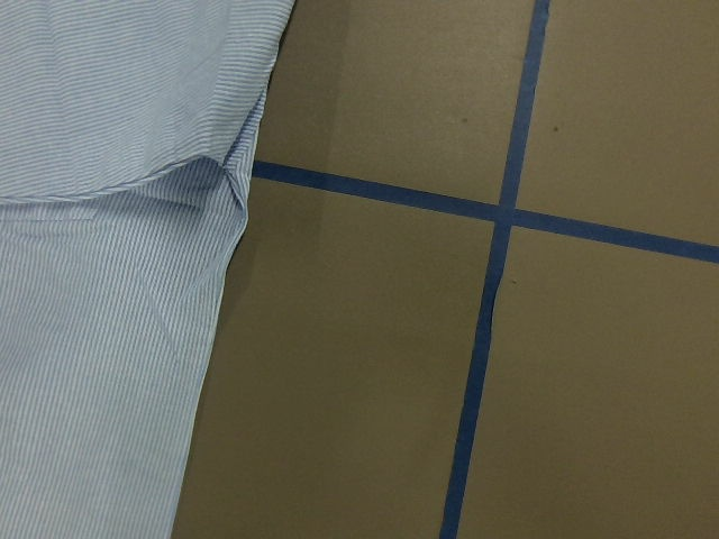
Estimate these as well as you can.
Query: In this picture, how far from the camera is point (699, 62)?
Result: The depth is 32 cm.
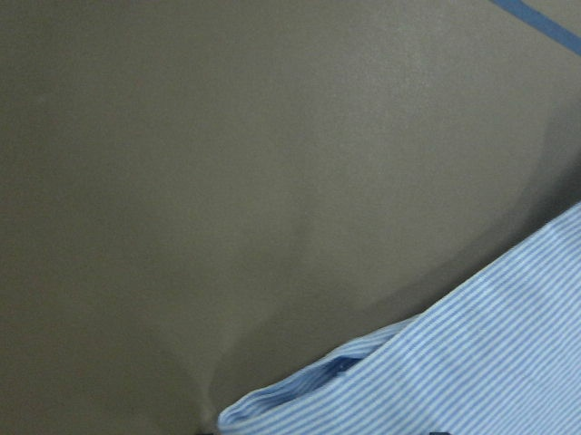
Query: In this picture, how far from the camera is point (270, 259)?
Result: The depth is 16 cm.
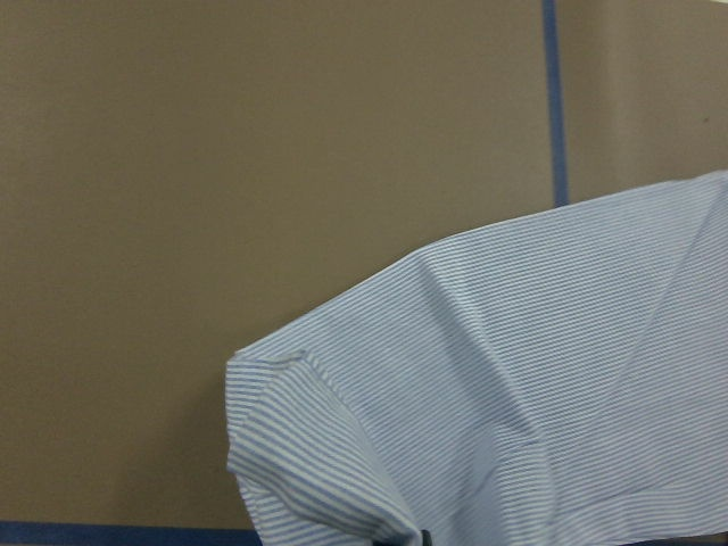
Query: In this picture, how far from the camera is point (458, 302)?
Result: The depth is 29 cm.
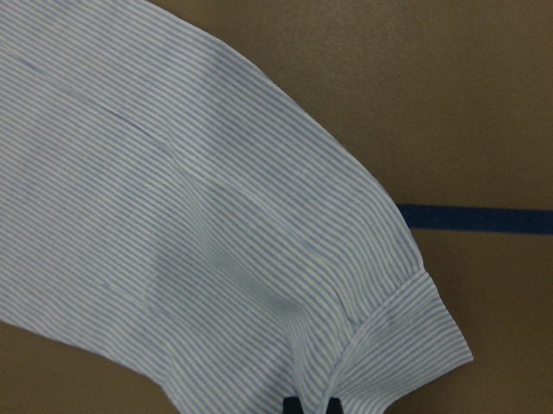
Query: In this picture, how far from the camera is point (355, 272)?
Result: The depth is 15 cm.
